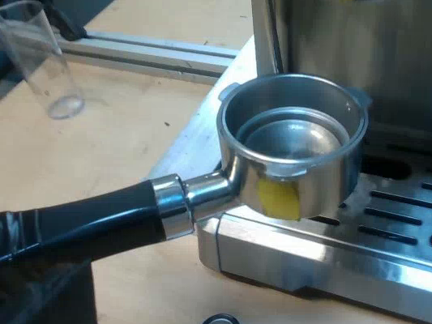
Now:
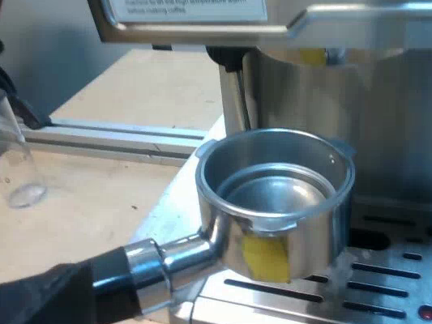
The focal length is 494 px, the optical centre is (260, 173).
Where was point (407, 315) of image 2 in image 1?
[418, 242]
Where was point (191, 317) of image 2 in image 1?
[217, 232]
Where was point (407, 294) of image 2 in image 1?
[421, 222]
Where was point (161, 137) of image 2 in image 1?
[193, 54]
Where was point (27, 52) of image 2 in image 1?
out of view
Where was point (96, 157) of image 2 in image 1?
[130, 71]
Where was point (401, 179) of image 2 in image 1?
[428, 110]
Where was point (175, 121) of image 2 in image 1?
[207, 36]
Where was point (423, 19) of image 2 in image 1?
out of view
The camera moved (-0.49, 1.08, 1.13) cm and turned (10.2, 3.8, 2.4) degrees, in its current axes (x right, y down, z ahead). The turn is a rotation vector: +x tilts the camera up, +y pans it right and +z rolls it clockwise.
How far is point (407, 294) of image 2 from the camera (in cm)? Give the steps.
Same point in image 1: (421, 222)
Lens distortion: small
Corrected for the turn = (421, 222) rotated by (-10.2, -3.8, -2.4) degrees = (394, 305)
Parallax in x = 394 - 407 = -13 px
Pixels from centre = 394 - 260 = 134 px
Depth = (focal length * move right - pixels from centre * move ahead) / parallax = (494 * (-0.49) - 134 * 1.13) / (-13) = (-242.06 - 151.42) / (-13) = -393.48 / (-13) = 30.3 cm
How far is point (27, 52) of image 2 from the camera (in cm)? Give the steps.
Same point in image 1: out of view, so can't triangulate
Depth by eye ~ 143.4 cm
